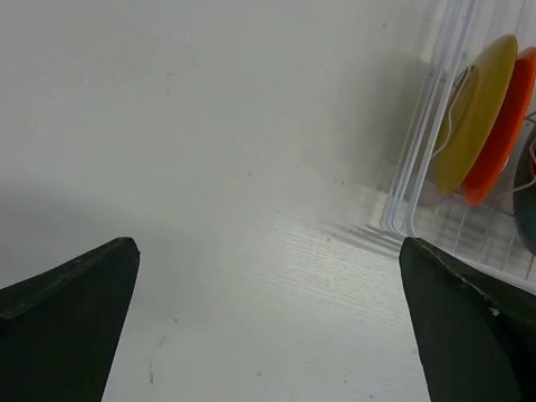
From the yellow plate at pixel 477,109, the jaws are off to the left as seen in the photo.
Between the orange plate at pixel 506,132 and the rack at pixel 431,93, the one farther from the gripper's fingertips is the rack.
